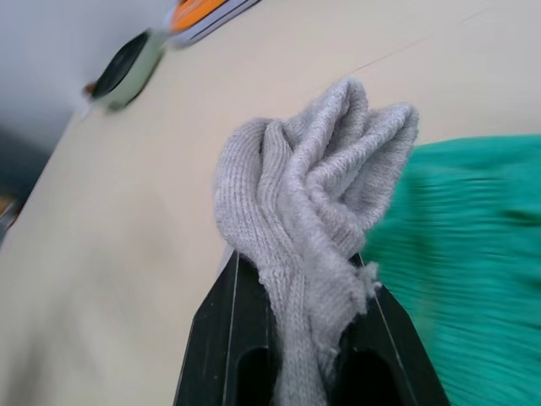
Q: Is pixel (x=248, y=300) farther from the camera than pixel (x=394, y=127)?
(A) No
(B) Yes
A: (A)
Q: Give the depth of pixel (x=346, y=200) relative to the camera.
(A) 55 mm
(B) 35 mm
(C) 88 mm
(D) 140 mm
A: (C)
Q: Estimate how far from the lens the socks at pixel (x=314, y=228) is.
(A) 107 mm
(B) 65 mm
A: (B)
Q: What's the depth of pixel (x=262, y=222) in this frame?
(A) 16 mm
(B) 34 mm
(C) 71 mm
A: (C)
